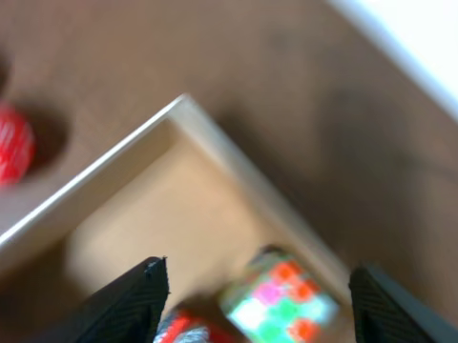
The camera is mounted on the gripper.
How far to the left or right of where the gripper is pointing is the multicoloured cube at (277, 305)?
14 mm right
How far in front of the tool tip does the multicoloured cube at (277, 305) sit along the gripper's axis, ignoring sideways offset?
86 mm
